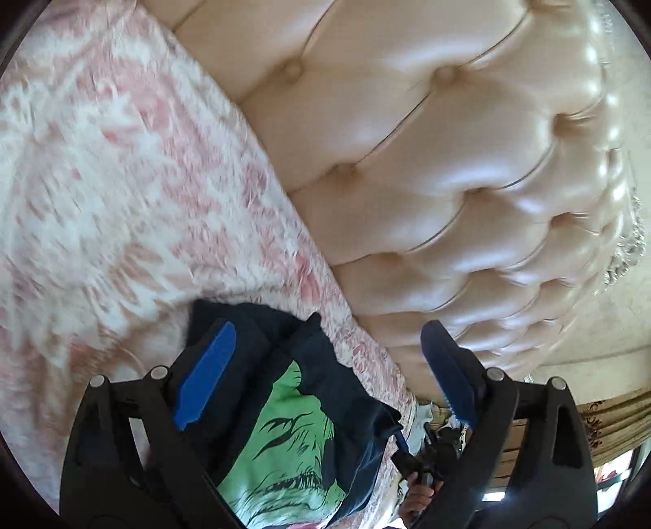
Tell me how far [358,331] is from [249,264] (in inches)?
10.97

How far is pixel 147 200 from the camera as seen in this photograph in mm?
131

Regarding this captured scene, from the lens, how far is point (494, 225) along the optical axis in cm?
26.5

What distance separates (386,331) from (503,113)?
403 millimetres

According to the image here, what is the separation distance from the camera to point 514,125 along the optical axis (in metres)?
0.17

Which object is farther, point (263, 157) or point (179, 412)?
point (263, 157)

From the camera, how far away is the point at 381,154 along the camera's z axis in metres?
0.24

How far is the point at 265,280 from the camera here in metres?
0.23

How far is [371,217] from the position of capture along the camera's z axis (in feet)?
0.99

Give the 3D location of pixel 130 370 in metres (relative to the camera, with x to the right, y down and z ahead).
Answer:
(-0.119, 0.068, 0.104)

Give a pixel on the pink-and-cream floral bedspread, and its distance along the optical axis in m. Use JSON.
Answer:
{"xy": [122, 183], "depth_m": 0.115}

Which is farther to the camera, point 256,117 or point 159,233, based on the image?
point 256,117

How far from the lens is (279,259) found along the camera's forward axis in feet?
0.82

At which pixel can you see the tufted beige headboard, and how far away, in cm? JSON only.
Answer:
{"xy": [448, 171], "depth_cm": 23.1}

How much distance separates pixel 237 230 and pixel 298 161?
0.12 meters

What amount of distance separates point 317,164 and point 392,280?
0.679ft

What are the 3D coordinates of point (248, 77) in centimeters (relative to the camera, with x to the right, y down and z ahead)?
(-7.9, -18.1, 19.6)

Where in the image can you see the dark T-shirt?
(326, 366)

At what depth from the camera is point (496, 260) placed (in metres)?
0.30

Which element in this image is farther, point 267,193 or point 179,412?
point 267,193
